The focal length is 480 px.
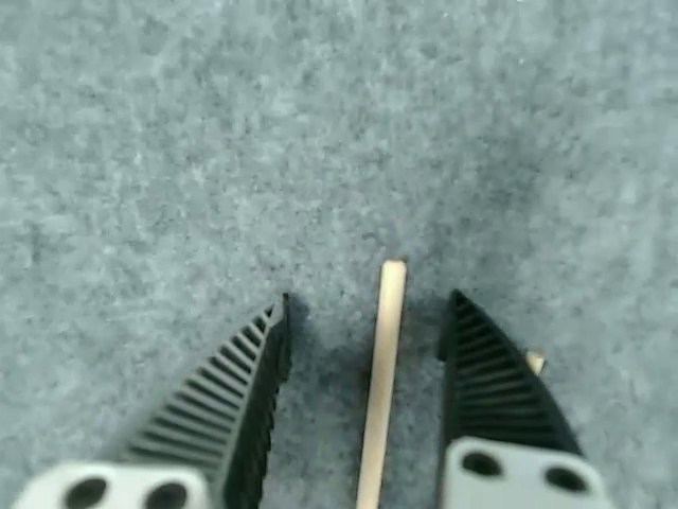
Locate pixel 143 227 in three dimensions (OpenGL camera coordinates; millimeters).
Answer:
(-40, 6, -99)

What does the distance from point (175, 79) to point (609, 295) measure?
0.11 meters

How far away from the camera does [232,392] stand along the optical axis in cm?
9.2

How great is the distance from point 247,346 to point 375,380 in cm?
3.3

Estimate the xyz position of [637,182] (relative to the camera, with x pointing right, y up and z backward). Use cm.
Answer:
(7.1, 1.7, -11.4)

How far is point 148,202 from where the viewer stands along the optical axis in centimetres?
9.8

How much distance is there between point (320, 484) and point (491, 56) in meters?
0.11

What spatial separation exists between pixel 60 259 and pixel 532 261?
0.10 m

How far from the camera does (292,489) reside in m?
0.12

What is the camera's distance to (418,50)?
0.10m

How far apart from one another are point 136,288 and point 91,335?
0.01 m

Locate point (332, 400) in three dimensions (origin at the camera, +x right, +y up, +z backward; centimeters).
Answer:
(-0.1, -3.5, -11.5)

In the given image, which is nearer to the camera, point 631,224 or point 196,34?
point 196,34

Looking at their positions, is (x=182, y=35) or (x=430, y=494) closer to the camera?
(x=182, y=35)

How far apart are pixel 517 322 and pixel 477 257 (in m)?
0.02

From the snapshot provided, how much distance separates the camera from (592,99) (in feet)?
0.35

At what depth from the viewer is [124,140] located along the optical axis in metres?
0.10

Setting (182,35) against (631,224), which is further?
(631,224)

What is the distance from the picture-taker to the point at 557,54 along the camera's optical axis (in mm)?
104

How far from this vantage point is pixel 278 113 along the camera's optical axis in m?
0.10

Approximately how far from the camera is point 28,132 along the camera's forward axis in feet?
0.30
